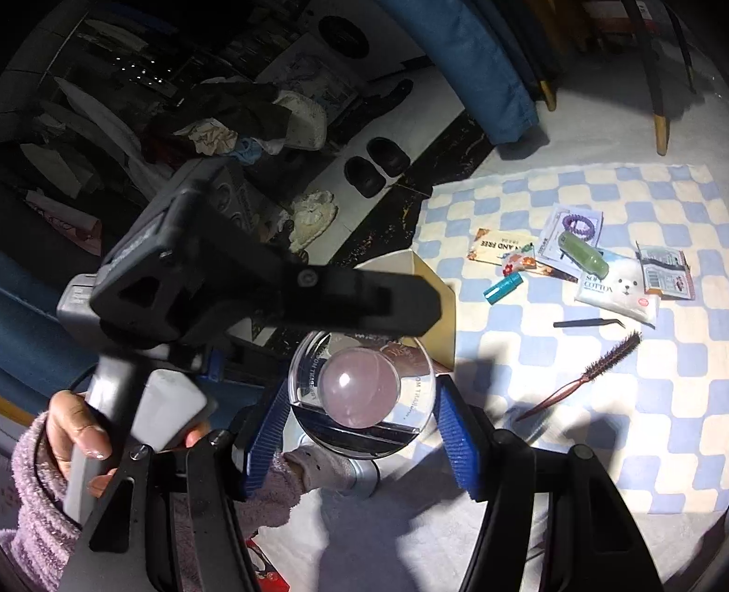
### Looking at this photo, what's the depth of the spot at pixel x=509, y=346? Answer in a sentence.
It's about 39.1 cm away.

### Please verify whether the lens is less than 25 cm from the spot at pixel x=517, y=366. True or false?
false

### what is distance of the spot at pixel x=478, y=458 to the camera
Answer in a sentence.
It's about 7.2 cm away.

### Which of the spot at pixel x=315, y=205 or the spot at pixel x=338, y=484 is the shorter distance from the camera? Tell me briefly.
The spot at pixel x=338, y=484.

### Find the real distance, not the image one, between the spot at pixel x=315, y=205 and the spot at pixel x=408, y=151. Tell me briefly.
Around 37.8 cm.

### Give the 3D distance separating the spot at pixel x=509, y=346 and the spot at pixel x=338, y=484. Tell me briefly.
About 35.3 cm apart.

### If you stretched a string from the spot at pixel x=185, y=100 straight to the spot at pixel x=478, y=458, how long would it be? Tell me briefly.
Roughly 139.5 cm in a straight line.

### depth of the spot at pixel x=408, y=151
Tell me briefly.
Somewhere near 85.9 cm.

